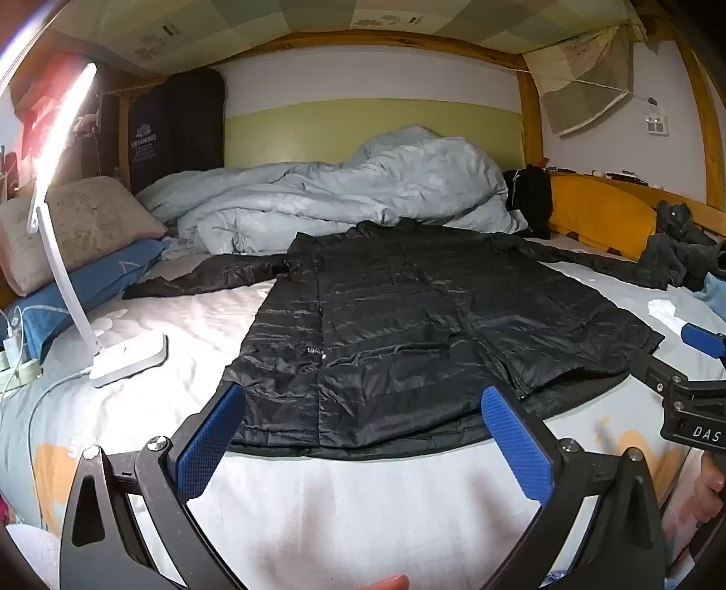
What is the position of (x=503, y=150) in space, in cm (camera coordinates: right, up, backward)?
(67.9, 72.7, -106.1)

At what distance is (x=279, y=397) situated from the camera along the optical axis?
0.722 ft

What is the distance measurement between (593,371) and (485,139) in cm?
122.9

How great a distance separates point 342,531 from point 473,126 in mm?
1383

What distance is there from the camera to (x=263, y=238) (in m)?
0.709

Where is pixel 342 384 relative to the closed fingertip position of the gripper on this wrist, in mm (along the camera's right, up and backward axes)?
(-16, -35, -105)

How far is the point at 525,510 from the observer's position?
11.9cm

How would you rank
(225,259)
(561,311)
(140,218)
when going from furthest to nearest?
(140,218) → (225,259) → (561,311)

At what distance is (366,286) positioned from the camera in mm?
421

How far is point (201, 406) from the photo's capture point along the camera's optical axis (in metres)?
0.216

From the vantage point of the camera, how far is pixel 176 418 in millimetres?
199

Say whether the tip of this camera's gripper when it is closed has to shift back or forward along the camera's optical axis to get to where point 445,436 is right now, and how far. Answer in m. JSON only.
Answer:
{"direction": "forward", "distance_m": 0.049}

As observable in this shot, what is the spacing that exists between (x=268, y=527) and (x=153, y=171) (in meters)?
1.294

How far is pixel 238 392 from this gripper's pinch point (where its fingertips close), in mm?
57

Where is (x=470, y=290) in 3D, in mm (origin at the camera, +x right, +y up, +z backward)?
(154, 18, -374)

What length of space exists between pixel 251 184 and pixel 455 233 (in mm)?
629

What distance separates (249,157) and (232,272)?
2.383 feet

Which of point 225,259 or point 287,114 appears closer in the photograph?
point 225,259

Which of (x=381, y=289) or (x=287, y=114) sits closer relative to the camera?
(x=381, y=289)

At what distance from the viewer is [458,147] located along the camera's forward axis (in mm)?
719

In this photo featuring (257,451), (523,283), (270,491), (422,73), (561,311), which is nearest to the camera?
(270,491)

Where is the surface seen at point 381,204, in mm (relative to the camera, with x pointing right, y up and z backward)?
(56, 275, -738)

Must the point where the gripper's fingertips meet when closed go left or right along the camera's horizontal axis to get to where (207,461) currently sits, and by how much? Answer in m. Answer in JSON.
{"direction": "left", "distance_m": 0.051}

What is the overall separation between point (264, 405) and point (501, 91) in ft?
4.982

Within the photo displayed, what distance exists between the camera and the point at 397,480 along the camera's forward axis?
15.9 centimetres

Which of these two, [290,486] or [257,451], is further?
[257,451]

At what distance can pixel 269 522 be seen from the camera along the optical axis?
0.422 ft
